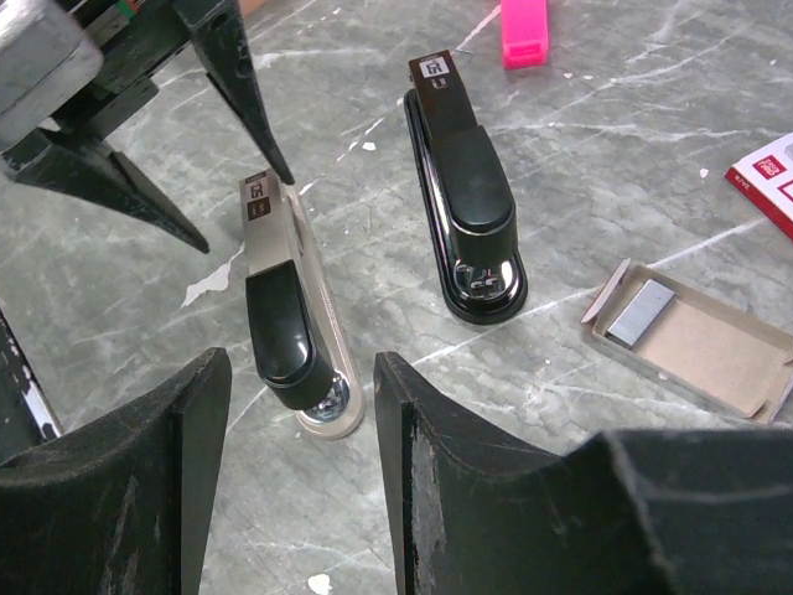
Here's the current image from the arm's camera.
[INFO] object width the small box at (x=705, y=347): 2 inches.
